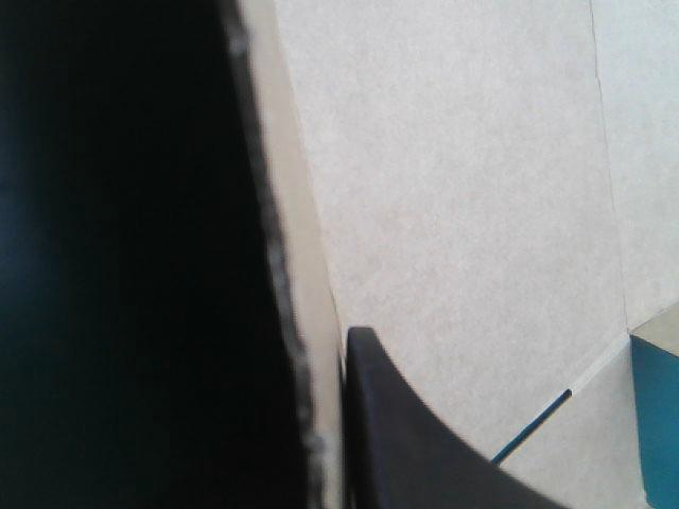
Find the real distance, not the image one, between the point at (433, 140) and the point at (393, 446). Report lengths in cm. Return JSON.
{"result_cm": 12.7}
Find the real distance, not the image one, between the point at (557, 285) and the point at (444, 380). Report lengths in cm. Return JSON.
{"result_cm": 8.1}
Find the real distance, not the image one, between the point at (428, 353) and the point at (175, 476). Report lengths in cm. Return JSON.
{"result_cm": 9.5}
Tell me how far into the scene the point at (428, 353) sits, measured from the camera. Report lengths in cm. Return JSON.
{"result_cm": 19.1}
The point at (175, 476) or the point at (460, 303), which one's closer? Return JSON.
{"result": "point at (175, 476)"}
